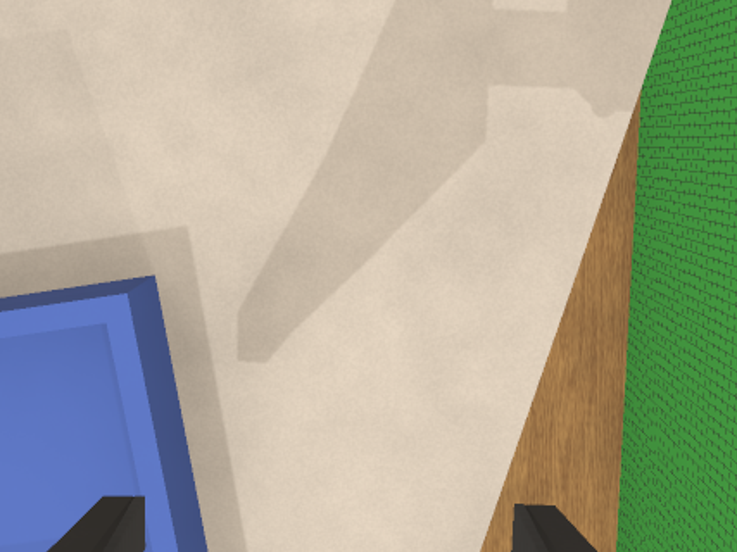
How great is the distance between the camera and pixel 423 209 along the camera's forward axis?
0.557 ft

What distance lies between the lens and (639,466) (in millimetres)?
801

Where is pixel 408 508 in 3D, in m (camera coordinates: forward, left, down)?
(0.184, -0.010, 0.058)

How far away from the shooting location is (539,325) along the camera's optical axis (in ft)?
0.575

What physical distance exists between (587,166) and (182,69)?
0.096 meters

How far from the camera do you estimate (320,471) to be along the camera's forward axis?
0.182 metres

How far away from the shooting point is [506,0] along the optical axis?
16.1 centimetres

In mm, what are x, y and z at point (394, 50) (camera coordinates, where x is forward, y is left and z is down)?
(163, -6, -51)

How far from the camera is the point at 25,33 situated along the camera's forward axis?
0.528 feet

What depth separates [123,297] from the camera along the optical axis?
0.151 m

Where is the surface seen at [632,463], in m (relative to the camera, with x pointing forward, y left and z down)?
(0.821, -0.290, 0.206)

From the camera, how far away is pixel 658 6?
16.2 centimetres

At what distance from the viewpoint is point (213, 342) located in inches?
6.89
